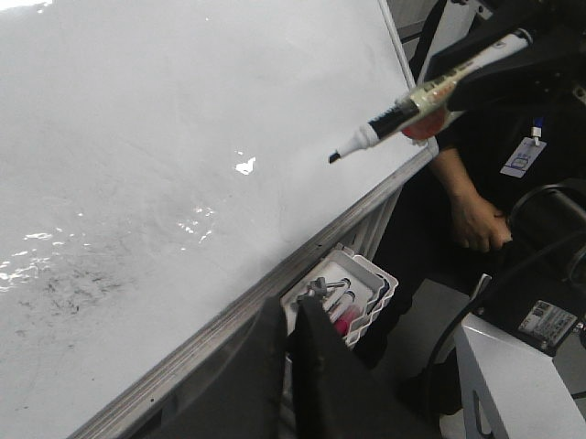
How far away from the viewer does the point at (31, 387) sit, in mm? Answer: 226
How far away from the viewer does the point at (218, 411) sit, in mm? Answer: 66
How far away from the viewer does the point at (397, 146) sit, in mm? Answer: 572
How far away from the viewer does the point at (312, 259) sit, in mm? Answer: 394
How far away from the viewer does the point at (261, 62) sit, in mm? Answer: 396
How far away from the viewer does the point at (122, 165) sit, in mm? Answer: 282
